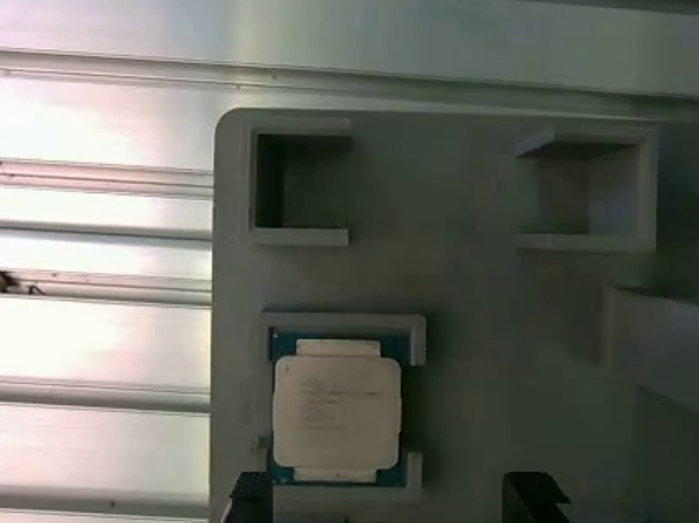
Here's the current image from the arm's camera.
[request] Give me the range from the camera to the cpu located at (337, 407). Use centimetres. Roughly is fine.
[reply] 22 cm
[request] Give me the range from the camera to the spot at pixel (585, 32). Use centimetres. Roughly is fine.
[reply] 24 cm
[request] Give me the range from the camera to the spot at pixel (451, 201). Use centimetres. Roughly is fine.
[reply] 23 cm
